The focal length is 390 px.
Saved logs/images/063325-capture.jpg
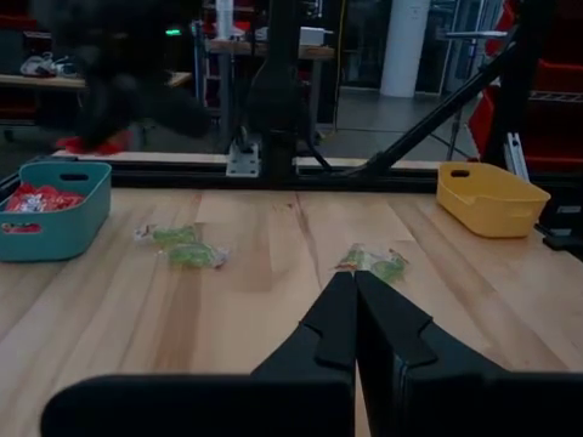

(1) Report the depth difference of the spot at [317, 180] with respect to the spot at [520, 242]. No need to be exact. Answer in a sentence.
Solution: The depth of the spot at [317, 180] exceeds that of the spot at [520, 242] by 5 inches.
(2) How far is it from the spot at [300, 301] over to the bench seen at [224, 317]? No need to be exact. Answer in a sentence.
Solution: A string stretched from the spot at [300, 301] to the bench seen at [224, 317] would measure 3 inches.
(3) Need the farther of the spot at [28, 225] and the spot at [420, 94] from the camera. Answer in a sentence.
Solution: Of the spot at [28, 225] and the spot at [420, 94], the one farther from the camera is the spot at [420, 94].
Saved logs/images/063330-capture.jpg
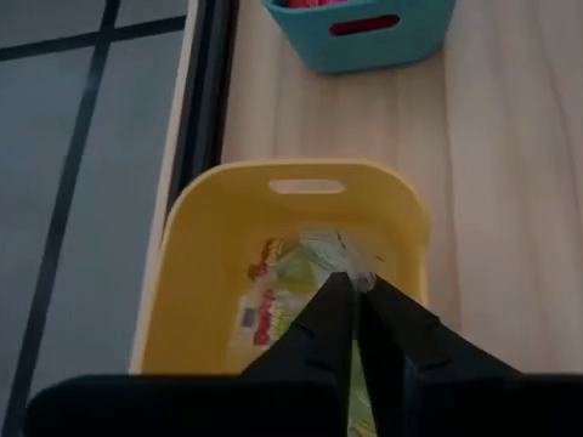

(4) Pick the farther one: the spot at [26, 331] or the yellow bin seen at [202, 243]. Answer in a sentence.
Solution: Between the spot at [26, 331] and the yellow bin seen at [202, 243], the one lying at greater depth is the spot at [26, 331].
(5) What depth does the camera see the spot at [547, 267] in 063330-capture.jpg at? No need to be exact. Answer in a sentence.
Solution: The spot at [547, 267] in 063330-capture.jpg appears at a camera distance of 7 inches.
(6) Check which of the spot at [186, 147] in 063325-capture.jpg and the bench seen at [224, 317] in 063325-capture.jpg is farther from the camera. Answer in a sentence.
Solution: Comparing the spot at [186, 147] in 063325-capture.jpg with the bench seen at [224, 317] in 063325-capture.jpg, the object at greater depth is the spot at [186, 147] in 063325-capture.jpg.
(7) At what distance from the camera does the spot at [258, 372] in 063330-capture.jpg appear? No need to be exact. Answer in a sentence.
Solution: The camera is separated from the spot at [258, 372] in 063330-capture.jpg by 2 inches.
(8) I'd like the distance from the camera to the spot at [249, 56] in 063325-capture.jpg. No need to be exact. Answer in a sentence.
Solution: Along the camera's viewing axis, the spot at [249, 56] in 063325-capture.jpg is 92 inches out.
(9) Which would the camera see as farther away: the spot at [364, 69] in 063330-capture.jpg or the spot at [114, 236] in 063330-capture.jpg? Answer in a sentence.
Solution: Looking at the spot at [364, 69] in 063330-capture.jpg and the spot at [114, 236] in 063330-capture.jpg, the one further back is the spot at [114, 236] in 063330-capture.jpg.
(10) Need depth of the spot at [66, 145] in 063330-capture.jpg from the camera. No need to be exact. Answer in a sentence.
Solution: The estimated depth of the spot at [66, 145] in 063330-capture.jpg from the camera is 58 inches.
